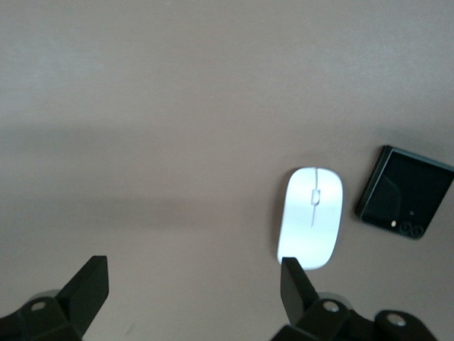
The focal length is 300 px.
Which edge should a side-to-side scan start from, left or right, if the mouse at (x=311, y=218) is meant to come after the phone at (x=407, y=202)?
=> right
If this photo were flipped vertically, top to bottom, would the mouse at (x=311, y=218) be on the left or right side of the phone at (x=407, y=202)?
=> left
